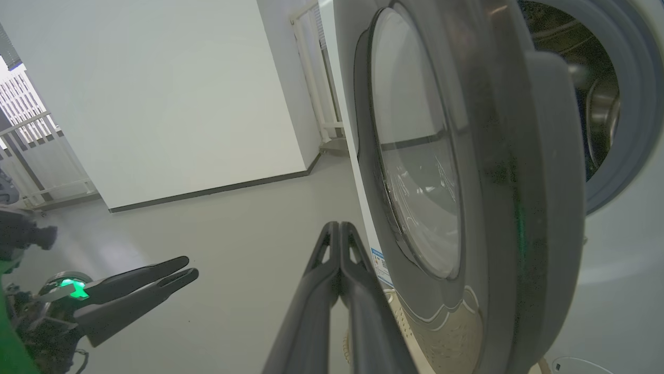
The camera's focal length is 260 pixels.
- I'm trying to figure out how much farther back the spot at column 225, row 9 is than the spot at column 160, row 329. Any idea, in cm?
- Depth difference is 61 cm.
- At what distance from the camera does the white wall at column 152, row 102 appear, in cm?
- 158 cm, roughly.
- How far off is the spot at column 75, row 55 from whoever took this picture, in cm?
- Somewhere near 148 cm.
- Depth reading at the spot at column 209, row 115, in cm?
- It's 157 cm away.
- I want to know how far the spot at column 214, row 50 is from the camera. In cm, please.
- 144 cm from the camera.
